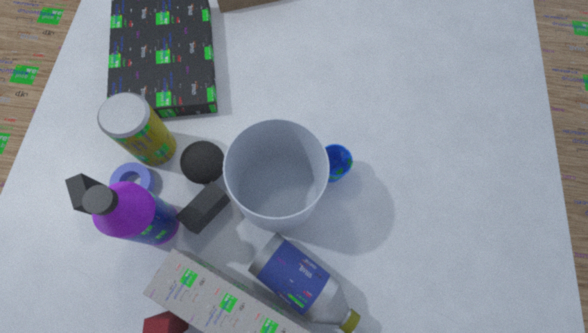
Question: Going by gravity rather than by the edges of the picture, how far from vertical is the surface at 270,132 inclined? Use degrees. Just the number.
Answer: 0

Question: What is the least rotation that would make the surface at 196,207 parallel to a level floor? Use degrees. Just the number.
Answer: 0

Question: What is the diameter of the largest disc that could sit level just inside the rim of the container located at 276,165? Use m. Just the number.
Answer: 0.125

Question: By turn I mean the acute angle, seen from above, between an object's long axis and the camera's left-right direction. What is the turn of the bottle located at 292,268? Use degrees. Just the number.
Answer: 37

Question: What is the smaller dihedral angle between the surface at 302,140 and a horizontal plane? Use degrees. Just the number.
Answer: 90

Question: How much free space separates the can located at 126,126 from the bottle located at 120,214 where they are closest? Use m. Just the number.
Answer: 0.058

